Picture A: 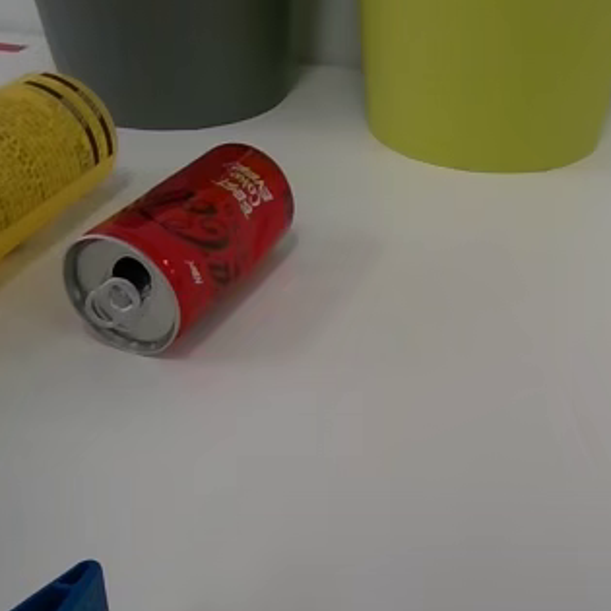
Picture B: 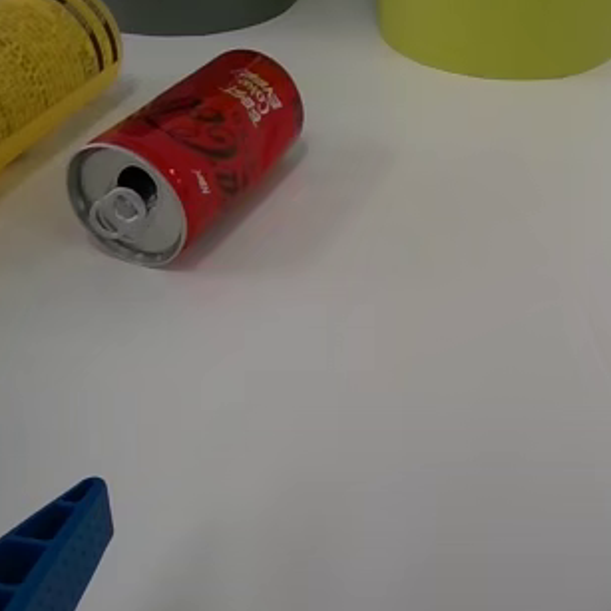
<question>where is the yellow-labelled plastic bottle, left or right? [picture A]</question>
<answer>left</answer>
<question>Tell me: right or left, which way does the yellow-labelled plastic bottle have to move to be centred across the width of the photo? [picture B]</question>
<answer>right</answer>
